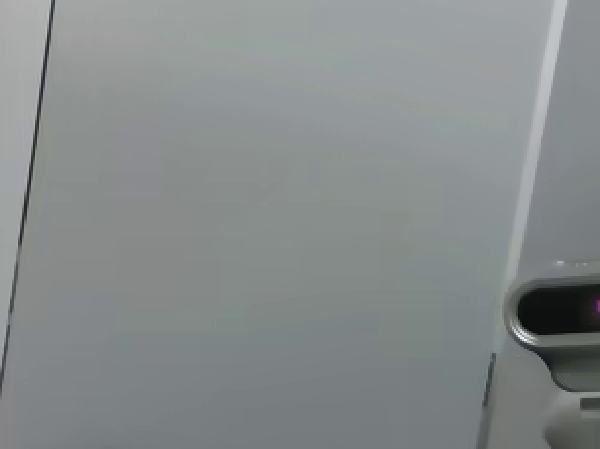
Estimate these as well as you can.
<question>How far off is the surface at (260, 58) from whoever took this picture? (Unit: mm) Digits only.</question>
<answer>1009</answer>
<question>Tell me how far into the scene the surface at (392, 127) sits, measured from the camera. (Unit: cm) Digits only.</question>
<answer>99.8</answer>
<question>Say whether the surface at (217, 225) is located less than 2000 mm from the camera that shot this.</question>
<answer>yes</answer>
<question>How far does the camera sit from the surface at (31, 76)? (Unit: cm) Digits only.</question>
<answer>101.8</answer>
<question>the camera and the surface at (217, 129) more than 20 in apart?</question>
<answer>yes</answer>
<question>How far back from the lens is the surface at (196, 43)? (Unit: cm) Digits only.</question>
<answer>101.6</answer>
